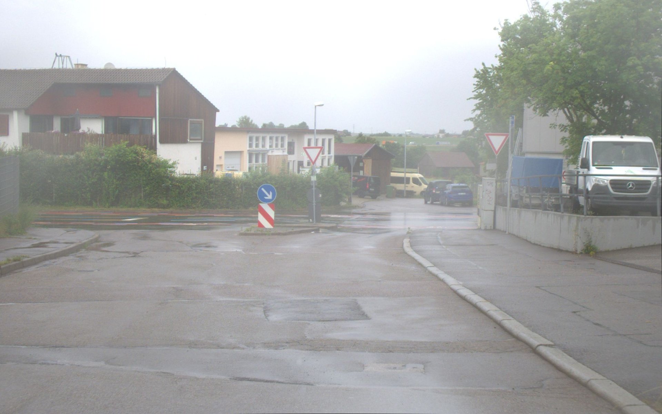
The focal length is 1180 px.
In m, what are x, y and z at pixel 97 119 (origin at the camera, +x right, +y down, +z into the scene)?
(-15.04, -5.35, 76.79)

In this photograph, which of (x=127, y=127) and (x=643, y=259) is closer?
(x=643, y=259)

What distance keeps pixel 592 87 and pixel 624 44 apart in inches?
66.6

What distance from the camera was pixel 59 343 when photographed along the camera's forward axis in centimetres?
1140

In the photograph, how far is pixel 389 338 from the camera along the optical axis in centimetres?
1233

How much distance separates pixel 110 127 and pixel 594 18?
43848 millimetres

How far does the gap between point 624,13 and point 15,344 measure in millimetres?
29573

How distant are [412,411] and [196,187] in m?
57.3

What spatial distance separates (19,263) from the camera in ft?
70.8

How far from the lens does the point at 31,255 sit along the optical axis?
23.3m

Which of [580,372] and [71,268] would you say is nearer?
[580,372]

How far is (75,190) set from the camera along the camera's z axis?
65969 millimetres

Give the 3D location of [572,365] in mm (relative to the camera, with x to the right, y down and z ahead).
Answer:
(2033, 1346, 9853)

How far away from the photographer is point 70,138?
242 feet

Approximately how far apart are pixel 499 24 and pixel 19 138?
4388cm

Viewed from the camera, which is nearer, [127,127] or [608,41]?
[608,41]

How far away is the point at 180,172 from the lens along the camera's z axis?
65.1 metres

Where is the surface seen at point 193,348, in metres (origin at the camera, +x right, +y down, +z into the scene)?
(-1.30, 1.39, 11.35)

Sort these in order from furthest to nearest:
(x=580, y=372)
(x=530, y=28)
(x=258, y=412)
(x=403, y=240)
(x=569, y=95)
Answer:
(x=530, y=28) > (x=569, y=95) > (x=403, y=240) > (x=580, y=372) > (x=258, y=412)

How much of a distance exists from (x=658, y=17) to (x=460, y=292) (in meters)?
24.3

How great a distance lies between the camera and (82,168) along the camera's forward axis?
217 feet

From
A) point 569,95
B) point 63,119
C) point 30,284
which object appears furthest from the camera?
point 63,119

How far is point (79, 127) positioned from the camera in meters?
78.3
